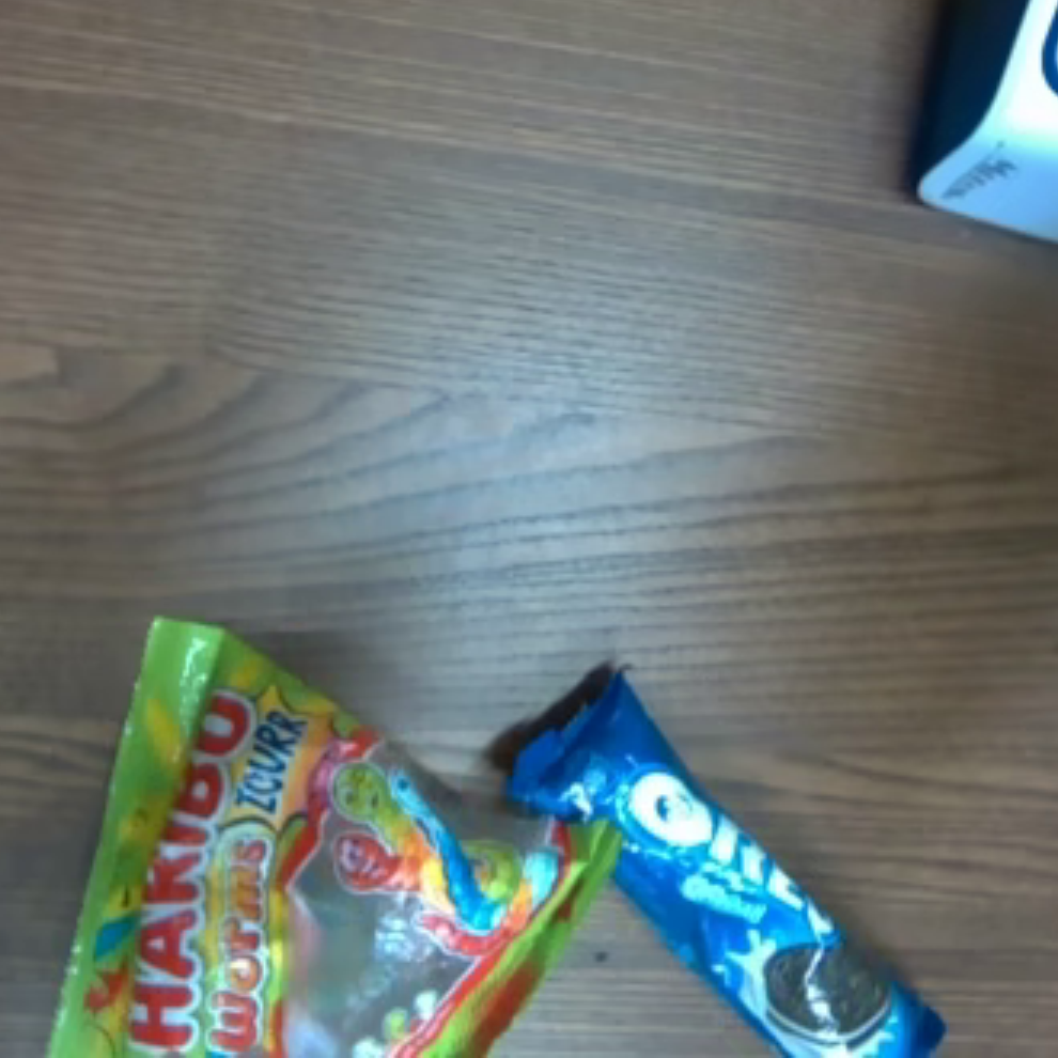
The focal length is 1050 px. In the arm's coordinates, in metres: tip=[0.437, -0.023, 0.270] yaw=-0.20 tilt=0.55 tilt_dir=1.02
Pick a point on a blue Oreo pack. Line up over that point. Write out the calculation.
Blue Oreo pack: at (751, 934)
Going straight down, the gripper lands at: (351, 625)
Gap right in the picture ≈ 0.134 m
Gap up in the picture ≈ -0.101 m
Picture right, in the arm's axes = (cos(yaw), sin(yaw)) = (cos(-0.20), sin(-0.20)) = (0.980, -0.199)
Picture up, in the arm's axes = (-sin(yaw), cos(yaw)) = (0.199, 0.980)
Move = gap right * picture right + gap up * picture up = 0.134 * (0.980, -0.199) + (-0.101) * (0.199, 0.980) = (0.111, -0.126) m
Goal = tip + move = (0.437, -0.023) + (0.111, -0.126) = (0.548, -0.149) m
Length of the move = sqrt(0.111^2 + (-0.126)^2) = 0.168 m
Lined up before the move (within 0.02 m)? 0.168 >= 0.02, so no
